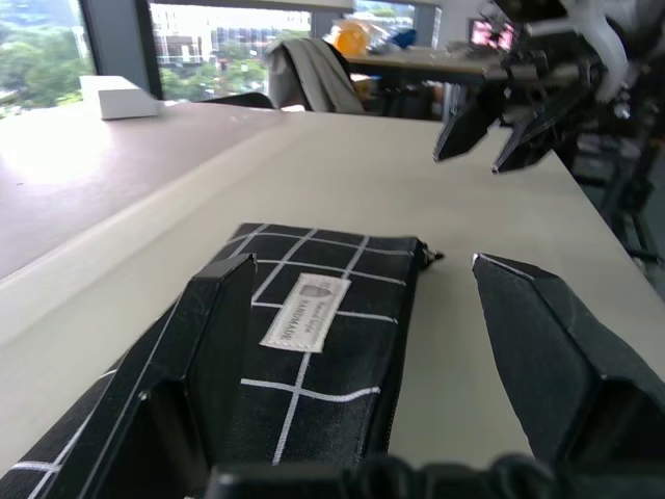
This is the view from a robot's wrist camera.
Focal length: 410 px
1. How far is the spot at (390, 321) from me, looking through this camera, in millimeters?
~192 mm
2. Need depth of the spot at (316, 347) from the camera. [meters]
~0.176 m
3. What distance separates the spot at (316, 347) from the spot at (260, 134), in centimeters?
~44.5 cm
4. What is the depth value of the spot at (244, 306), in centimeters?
~9.4 cm
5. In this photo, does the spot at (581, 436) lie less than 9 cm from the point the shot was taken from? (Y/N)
Y
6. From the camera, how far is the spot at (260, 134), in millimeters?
~562 mm
